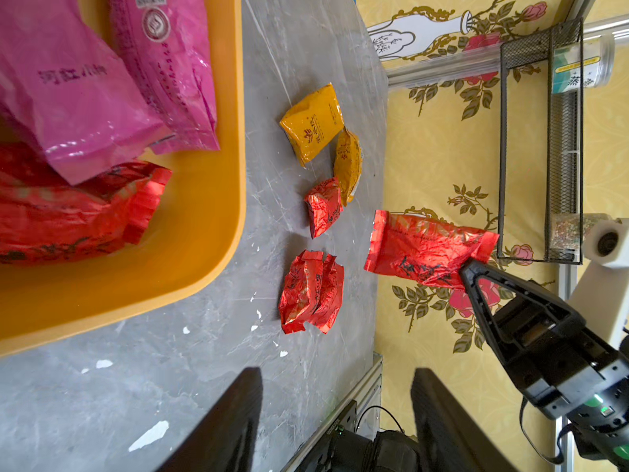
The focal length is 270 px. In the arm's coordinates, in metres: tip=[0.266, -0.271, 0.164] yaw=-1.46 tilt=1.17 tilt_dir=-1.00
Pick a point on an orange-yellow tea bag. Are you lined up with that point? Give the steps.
Orange-yellow tea bag: pixel (313, 122)
Going straight down, the gripper lands at: (98, 314)
Offset right in the picture ~ 0.206 m
Offset up in the picture ~ 0.164 m
Picture right, in the arm's axes = (cos(yaw), sin(yaw)) = (cos(-1.46), sin(-1.46)) = (0.111, -0.994)
Picture up, in the arm's axes = (-sin(yaw), cos(yaw)) = (0.994, 0.111)
Move = offset right * picture right + offset up * picture up = 0.206 * (0.111, -0.994) + 0.164 * (0.994, 0.111) = (0.186, -0.187) m
Target = tip + move = (0.266, -0.271) + (0.186, -0.187) = (0.452, -0.458) m
Distance to move = sqrt(0.186**2 + (-0.187)**2) = 0.264 m
Lined up (within 0.02 m)? 0.264 >= 0.02, so no
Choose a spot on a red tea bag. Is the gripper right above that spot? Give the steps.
Red tea bag: pixel (422, 249)
Going straight down, the gripper lands at: (98, 314)
Offset right in the picture ~ 0.144 m
Offset up in the picture ~ 0.030 m
Picture right, in the arm's axes = (cos(yaw), sin(yaw)) = (cos(-1.46), sin(-1.46)) = (0.111, -0.994)
Picture up, in the arm's axes = (-sin(yaw), cos(yaw)) = (0.994, 0.111)
Move = offset right * picture right + offset up * picture up = 0.144 * (0.111, -0.994) + 0.030 * (0.994, 0.111) = (0.046, -0.140) m
Target = tip + move = (0.266, -0.271) + (0.046, -0.140) = (0.312, -0.411) m
Distance to move = sqrt(0.046**2 + (-0.140)**2) = 0.147 m
Lined up (within 0.02 m)? 0.147 >= 0.02, so no
